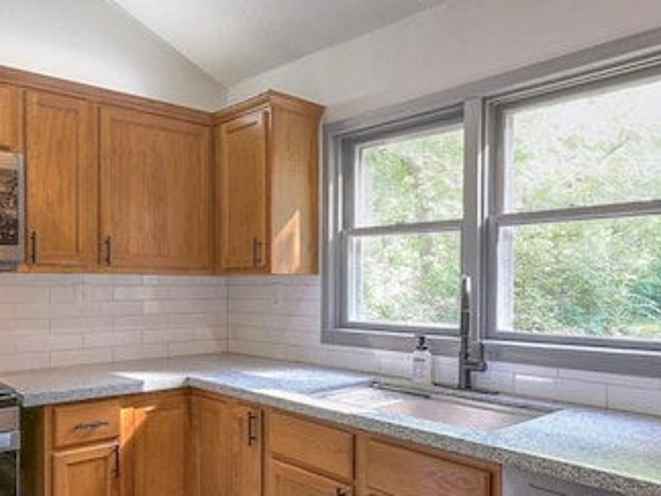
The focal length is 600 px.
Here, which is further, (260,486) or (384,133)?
(384,133)

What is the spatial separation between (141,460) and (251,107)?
1668mm

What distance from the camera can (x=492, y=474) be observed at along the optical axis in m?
1.52

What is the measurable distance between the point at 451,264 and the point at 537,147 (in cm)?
58

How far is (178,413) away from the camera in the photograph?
255 centimetres

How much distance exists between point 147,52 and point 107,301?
1340 mm

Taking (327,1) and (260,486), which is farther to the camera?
(327,1)

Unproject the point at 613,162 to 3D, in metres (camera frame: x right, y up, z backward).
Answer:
(0.97, 0.29, -2.13)

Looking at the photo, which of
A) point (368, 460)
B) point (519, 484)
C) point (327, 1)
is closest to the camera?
point (519, 484)

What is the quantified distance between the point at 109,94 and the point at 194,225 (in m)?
0.73

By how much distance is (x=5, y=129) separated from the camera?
7.94 feet

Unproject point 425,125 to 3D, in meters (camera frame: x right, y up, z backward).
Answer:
(0.41, 0.53, -2.71)

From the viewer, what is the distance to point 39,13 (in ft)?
9.36

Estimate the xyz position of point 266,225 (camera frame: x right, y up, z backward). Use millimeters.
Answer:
(-308, 100, -2824)

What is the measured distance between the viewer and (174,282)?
129 inches

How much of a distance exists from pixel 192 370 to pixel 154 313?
0.61 meters

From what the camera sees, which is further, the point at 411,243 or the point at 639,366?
the point at 411,243

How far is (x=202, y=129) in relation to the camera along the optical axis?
3109 millimetres

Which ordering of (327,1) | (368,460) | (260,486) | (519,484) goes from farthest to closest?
(327,1), (260,486), (368,460), (519,484)

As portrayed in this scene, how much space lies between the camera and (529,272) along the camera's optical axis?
2332 mm

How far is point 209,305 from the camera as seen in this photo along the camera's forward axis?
344 centimetres

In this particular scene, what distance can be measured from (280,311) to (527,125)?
60.8 inches

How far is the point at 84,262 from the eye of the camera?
2.62 m
